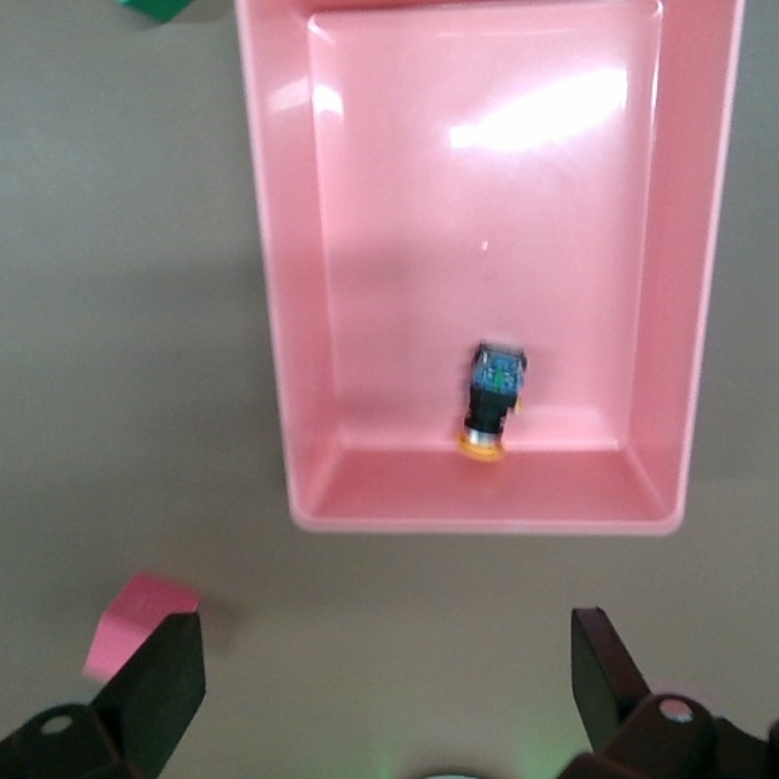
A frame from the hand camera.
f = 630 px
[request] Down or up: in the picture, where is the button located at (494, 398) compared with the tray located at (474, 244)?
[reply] down
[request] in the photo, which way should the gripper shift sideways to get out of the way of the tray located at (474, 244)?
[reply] left
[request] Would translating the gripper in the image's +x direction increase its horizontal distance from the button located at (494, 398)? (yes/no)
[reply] no
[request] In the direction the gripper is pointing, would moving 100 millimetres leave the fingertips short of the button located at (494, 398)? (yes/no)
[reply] yes
